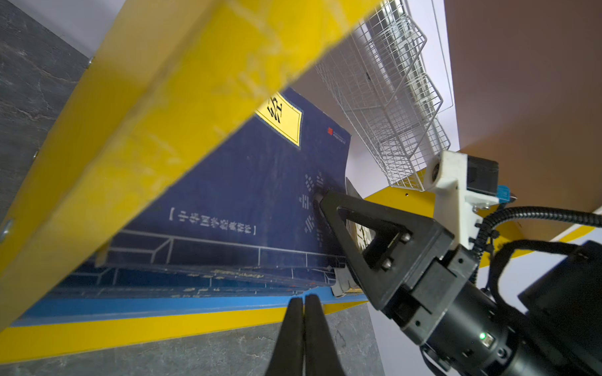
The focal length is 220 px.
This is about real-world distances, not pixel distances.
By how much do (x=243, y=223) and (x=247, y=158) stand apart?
37 mm

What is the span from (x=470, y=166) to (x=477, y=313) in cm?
10.2

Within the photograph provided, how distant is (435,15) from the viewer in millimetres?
328

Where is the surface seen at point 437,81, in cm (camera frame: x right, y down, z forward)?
(24.9, -18.2, 40.5)

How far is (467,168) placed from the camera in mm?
183

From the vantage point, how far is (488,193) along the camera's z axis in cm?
17.7

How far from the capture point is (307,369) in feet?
0.202

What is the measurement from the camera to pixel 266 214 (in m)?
0.143

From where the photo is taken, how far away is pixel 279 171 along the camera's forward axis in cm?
15.9

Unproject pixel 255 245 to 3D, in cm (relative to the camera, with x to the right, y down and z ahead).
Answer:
(-2.7, 3.1, 13.2)

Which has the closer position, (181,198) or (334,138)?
(181,198)

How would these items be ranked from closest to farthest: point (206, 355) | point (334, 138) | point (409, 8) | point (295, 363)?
point (295, 363) < point (334, 138) < point (206, 355) < point (409, 8)

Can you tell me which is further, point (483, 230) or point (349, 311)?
point (349, 311)

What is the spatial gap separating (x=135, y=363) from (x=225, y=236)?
0.703 ft

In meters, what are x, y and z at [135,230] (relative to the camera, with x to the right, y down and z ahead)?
(-0.062, 0.015, 0.084)

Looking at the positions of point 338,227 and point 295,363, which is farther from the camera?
point 338,227

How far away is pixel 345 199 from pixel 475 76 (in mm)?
213

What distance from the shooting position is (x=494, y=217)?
0.589ft

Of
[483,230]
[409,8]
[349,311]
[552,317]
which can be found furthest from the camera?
[349,311]

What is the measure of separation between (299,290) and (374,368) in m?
0.574

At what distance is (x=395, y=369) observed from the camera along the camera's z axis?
648 mm

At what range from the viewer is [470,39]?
216 mm

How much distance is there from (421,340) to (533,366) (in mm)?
80
